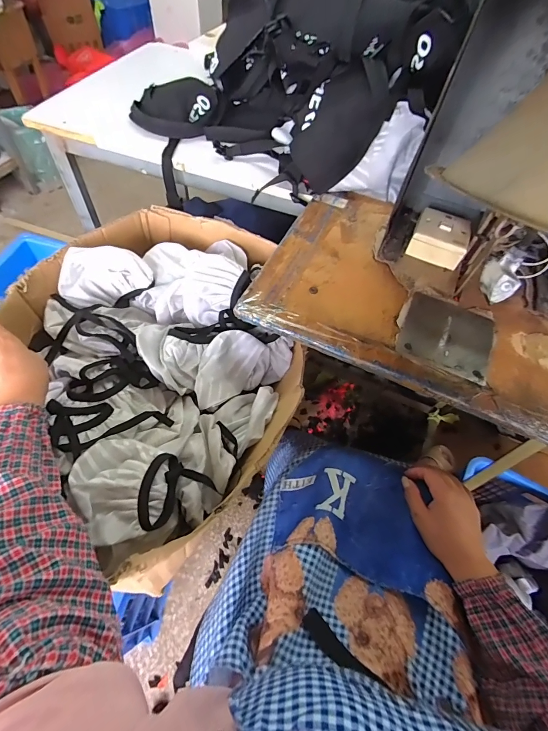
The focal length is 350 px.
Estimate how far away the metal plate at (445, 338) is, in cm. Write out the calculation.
Edges: (396, 320), (490, 355)
Actual size ~ 14.6 cm
Size in the image = sqrt((490 - 396)**2 + (355 - 320)**2) = 100 px
Distance from the camera = focal length * actual size / size in the image = 350 * 14.6 / 100 = 51.1 cm
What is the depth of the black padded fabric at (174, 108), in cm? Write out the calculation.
Edges: (130, 108), (217, 108)
Actual size ~ 20.9 cm
Size in the image = 217 - 130 = 87 px
Distance from the camera = focal length * actual size / size in the image = 350 * 20.9 / 87 = 84.1 cm
